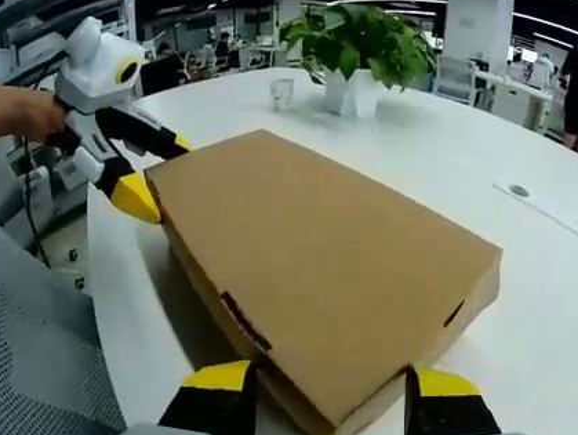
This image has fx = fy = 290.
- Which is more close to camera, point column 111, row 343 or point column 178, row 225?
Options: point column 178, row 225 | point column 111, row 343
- point column 178, row 225
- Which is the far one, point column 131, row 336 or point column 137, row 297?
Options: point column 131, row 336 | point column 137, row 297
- point column 137, row 297
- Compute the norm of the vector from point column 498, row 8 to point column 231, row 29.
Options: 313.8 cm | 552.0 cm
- 552.0 cm
